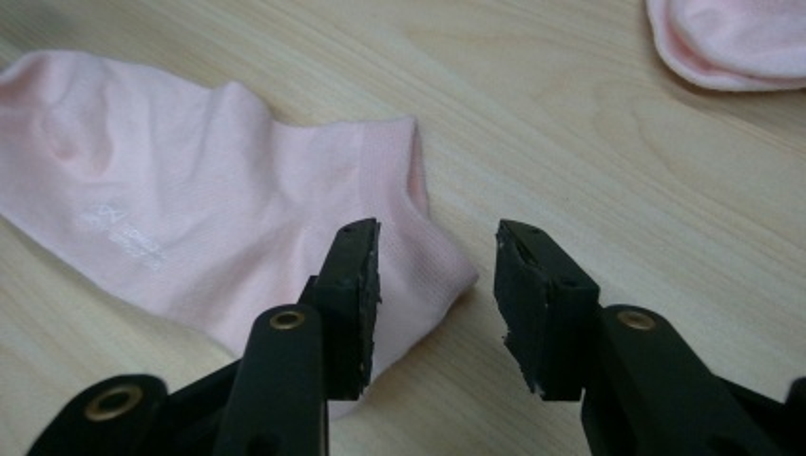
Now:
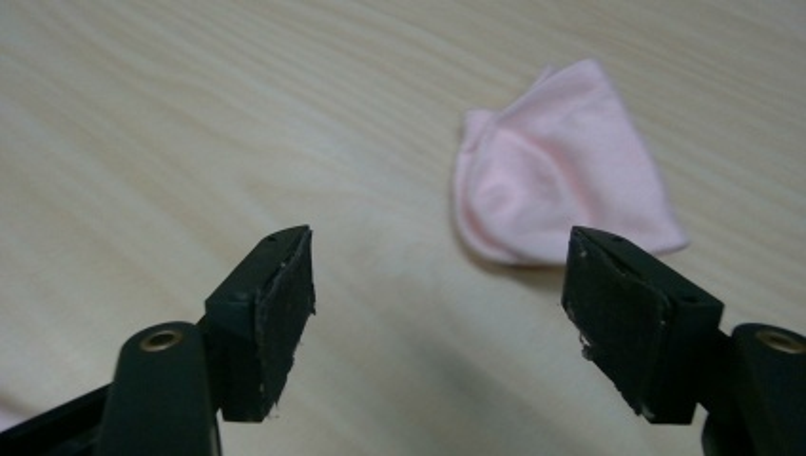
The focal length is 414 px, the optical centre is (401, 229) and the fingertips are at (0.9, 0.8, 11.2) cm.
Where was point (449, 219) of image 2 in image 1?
[647, 53]
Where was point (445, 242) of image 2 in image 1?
[643, 78]
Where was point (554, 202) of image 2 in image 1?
[791, 15]
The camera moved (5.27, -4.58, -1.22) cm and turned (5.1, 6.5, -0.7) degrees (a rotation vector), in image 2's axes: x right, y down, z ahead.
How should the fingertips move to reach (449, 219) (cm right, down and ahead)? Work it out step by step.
Same point in image 1: (647, 53)
Lens distortion: small
Without the rotation = (647, 53) rotated by (-5.1, -6.5, 0.7) degrees = (582, 106)
Disparity in x = 582 - 449 = 133 px
Pixels from centre = 582 - 401 = 181 px
Depth = (focal length · move right - pixels from centre · move ahead) / disparity = (414 · 5.27 - 181 · (-1.22)) / 133 = (2181.78 - (-220.82)) / 133 = 2402.6 / 133 = 18.1 cm
Right of the camera = (x - centre x) · depth / focal length = (449 - 401) · 18.1 / 414 = 2.1 cm
Down from the camera = (y - centre y) · depth / focal length = (219 - 229) · 18.1 / 414 = -0.4 cm
From the fingertips = (right, down, depth) - fingertips = (2.1, -0.4, 18.1) - (0.9, 0.8, 11.2) = (1.2, -1.2, 6.9) cm
If I closed now, would that point be between the fingertips? no
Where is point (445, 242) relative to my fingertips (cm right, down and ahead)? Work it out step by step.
Same point in image 1: (643, 78)
Lens distortion: small
Without the rotation = (643, 78) rotated by (-5.1, -6.5, 0.7) degrees = (580, 128)
Disparity in x = 580 - 445 = 135 px
Pixels from centre = 580 - 401 = 179 px
Depth = (focal length · move right - pixels from centre · move ahead) / disparity = (414 · 5.27 - 179 · (-1.22)) / 135 = (2181.78 - (-218.38)) / 135 = 2400.16 / 135 = 17.8 cm
Right of the camera = (x - centre x) · depth / focal length = (445 - 401) · 17.8 / 414 = 1.9 cm
Down from the camera = (y - centre y) · depth / focal length = (242 - 229) · 17.8 / 414 = 0.6 cm
From the fingertips = (right, down, depth) - fingertips = (1.9, 0.6, 17.8) - (0.9, 0.8, 11.2) = (1.0, -0.2, 6.6) cm
If I closed now, would that point be between the fingertips? no
